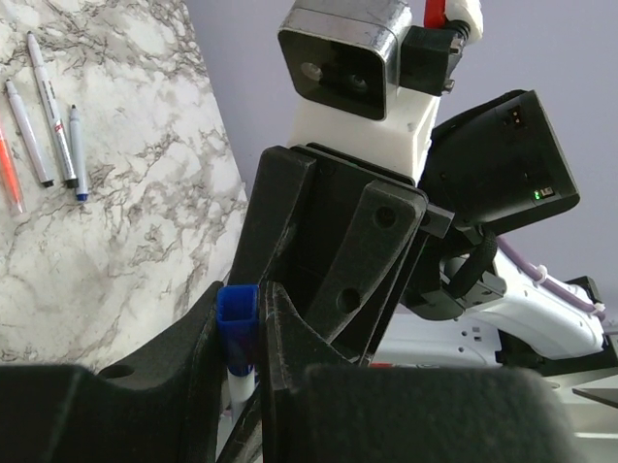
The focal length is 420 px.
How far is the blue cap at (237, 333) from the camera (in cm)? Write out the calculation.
Real size ≈ 2.8 cm
Edges: (236, 285), (238, 374)
Size in the image = √((238 − 236)² + (374 − 285)²) = 89 px
Distance from the camera = focal length × real size / size in the image = 420 × 2.8 / 89 = 13.2 cm
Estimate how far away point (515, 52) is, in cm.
55.9
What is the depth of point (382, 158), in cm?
16.9
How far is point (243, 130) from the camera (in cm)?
71.5
